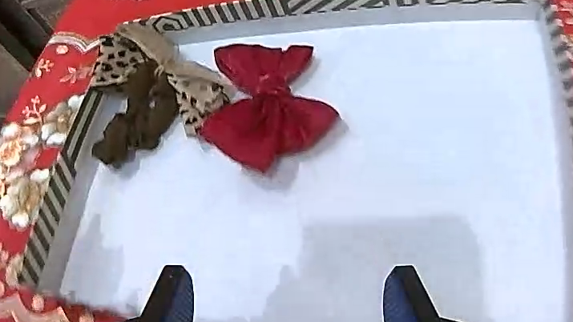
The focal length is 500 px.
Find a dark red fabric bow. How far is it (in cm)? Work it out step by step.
Location: (264, 126)
Endpoints: (222, 107), (335, 110)
Span in the image = √((335 − 222)² + (110 − 107)²) = 113 px
Physical span ≈ 6.8 cm
Distance = focal length × physical span ÷ span in the image = 500 × 6.8 ÷ 113 = 30.1 cm
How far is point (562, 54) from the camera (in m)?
0.25
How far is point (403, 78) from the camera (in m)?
0.31
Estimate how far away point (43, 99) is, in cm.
43.5
